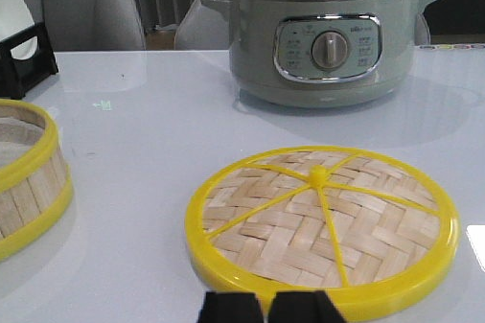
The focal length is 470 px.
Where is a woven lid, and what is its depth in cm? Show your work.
Location: (321, 230)
Endpoints: (187, 210), (454, 250)
Span in pixels = √((454 - 187)² + (250 - 210)²) = 270 px
Real span ≈ 20.9 cm
Depth = focal length · real span / span in pixels = 470 · 20.9 / 270 = 36.4 cm
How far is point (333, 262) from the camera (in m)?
0.324
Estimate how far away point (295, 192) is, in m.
0.378
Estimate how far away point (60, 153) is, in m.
0.444
